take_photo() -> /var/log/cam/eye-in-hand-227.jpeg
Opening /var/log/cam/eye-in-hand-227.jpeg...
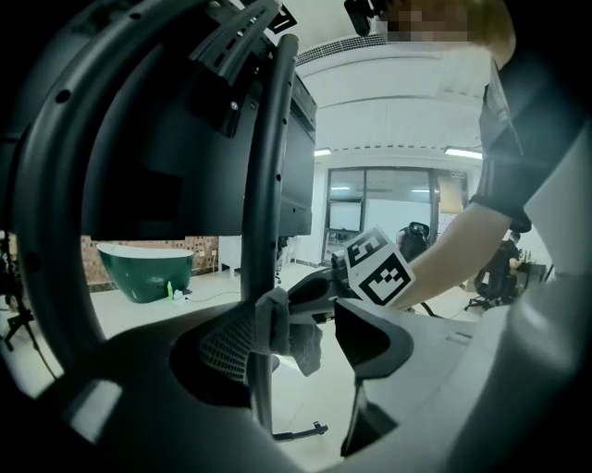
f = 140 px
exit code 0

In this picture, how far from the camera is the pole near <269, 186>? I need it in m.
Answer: 0.17 metres.
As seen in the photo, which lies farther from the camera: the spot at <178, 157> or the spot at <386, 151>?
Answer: The spot at <386, 151>.
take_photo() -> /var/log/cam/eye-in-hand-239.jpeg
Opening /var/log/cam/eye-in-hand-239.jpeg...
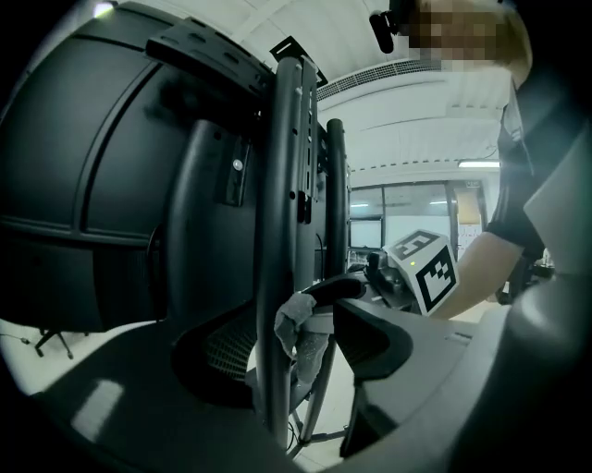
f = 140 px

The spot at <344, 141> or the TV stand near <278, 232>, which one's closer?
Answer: The TV stand near <278, 232>.
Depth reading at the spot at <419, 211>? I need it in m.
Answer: 2.75 metres.
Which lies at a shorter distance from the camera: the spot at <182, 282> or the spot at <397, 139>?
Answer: The spot at <182, 282>.
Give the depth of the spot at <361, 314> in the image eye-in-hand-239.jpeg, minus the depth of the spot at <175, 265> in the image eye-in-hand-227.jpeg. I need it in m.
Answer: -1.40 metres.
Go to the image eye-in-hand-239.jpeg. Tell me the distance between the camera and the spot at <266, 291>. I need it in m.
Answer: 0.15 metres.
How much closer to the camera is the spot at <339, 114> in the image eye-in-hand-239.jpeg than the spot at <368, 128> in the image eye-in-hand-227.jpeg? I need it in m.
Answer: 0.81 metres.
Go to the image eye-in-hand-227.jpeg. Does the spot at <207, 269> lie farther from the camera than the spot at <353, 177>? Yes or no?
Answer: No.
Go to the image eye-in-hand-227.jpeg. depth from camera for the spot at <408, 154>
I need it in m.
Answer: 2.38 metres.
